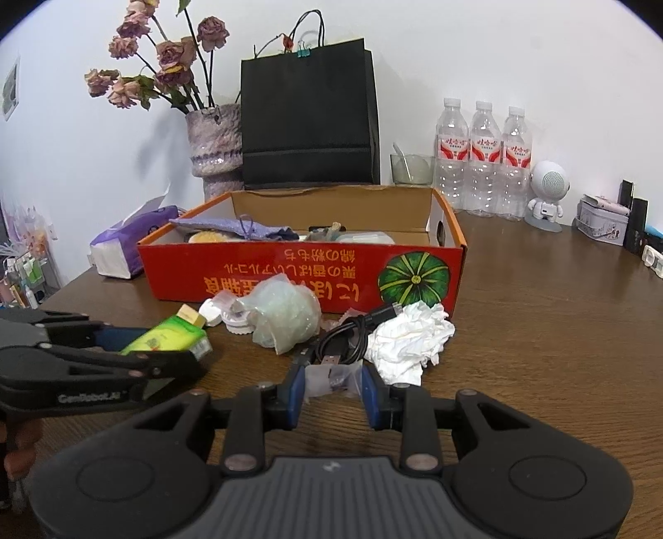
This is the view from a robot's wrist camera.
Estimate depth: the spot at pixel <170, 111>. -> It's roughly 645mm from the lens.
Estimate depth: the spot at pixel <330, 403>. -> It's roughly 198mm from the lens.
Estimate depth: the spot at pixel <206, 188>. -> It's roughly 618mm from the lens.
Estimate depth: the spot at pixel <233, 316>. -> It's roughly 265mm from the lens.
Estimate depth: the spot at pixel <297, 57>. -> It's roughly 435mm from the lens.
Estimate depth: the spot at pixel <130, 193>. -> It's roughly 825mm from the lens.
